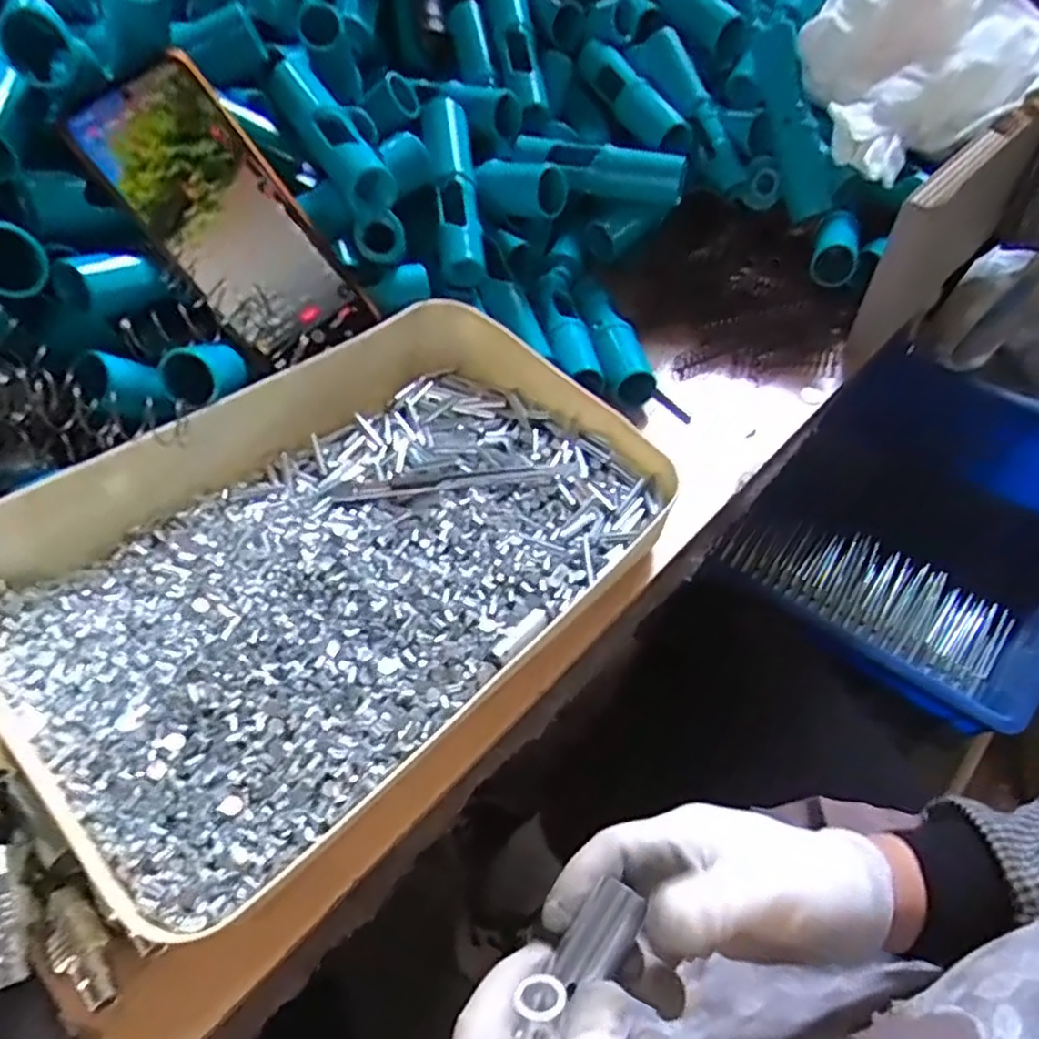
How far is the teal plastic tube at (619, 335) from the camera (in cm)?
49.2
